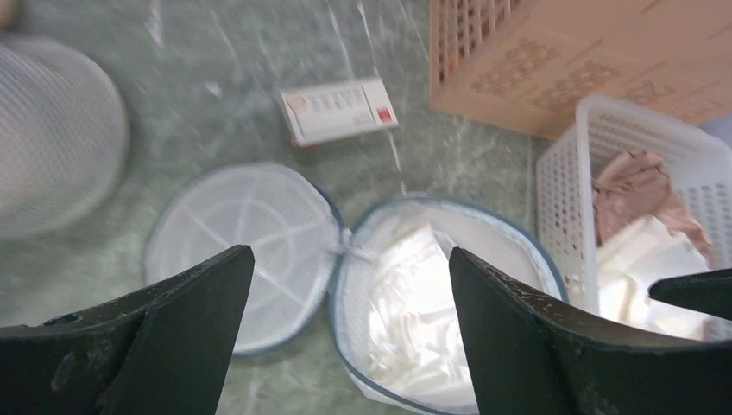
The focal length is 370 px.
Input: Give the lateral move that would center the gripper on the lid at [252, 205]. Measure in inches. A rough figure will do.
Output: left 3
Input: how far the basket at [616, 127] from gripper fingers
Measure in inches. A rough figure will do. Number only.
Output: 17
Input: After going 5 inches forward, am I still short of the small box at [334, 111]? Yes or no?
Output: yes
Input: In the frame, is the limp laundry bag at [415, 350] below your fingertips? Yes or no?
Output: yes
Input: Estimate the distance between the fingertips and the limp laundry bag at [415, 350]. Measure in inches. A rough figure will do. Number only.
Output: 8
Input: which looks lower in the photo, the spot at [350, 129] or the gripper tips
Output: the gripper tips
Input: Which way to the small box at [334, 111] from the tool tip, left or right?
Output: left
